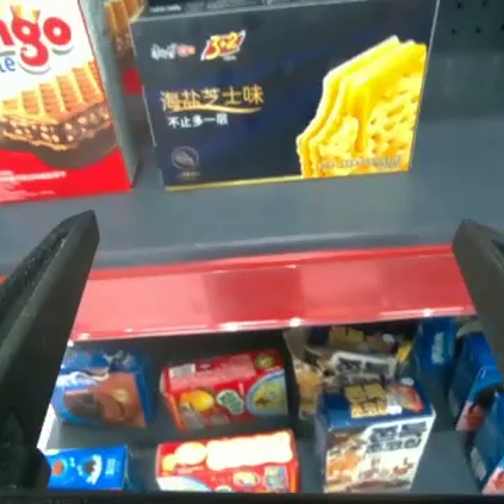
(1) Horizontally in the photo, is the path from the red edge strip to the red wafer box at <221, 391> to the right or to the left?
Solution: left
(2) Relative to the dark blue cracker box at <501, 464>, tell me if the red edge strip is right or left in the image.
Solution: left
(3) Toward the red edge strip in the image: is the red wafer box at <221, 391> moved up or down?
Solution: up
